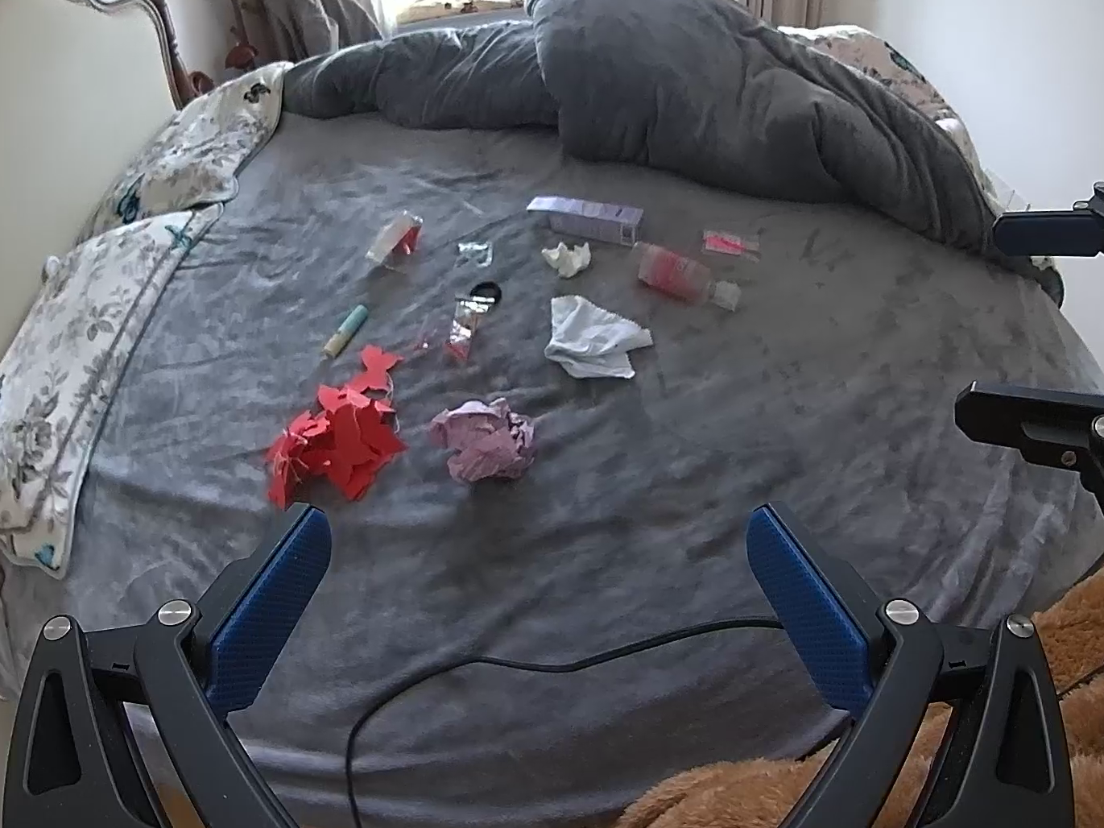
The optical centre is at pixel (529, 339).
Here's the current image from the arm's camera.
> Can you work out the 3D position of the small cream wad relative to the camera? Please use x right, y down, z forward and give the numbers in m.
(0.036, -0.114, 0.544)
> Could you estimate the x, y, z coordinates of the pink bottle relative to the camera? I'd like them in m, and the axes are x right, y down, z forward.
(0.141, -0.089, 0.486)
> Where in 3D space is the teal tube, relative to the camera? Use the camera axes x right, y down, z forward and give the answer in m.
(-0.203, -0.030, 0.502)
> where is the crumpled purple paper ball relative to the camera? answer as x, y, z in m, using x right, y down, z forward.
(-0.035, 0.059, 0.356)
> position of the white tissue wrt camera, x right, y down, z forward, units m?
(0.052, -0.011, 0.455)
